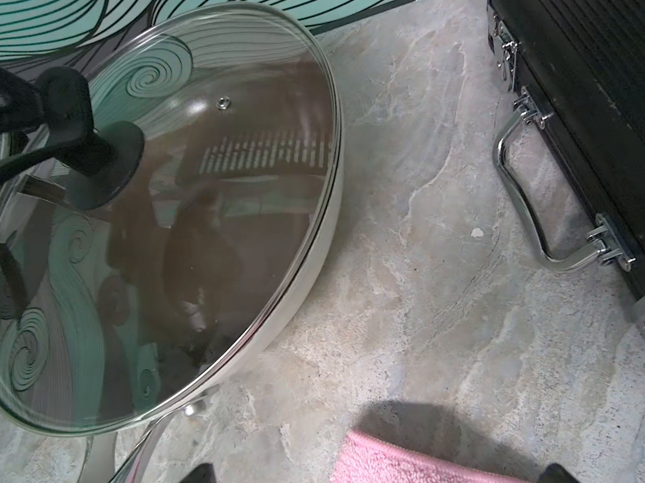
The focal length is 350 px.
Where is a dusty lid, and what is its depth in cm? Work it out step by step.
Pixel: (115, 297)
Endpoints: (17, 420), (298, 24)
Apparent size = sqrt((298 - 17)^2 + (420 - 24)^2) = 486 px
True size: about 29.0 cm
Distance from the camera = focal length * true size / apparent size = 350 * 29.0 / 486 = 20.9 cm
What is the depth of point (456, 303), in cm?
24.3
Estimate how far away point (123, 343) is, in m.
0.202
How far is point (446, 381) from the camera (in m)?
0.229
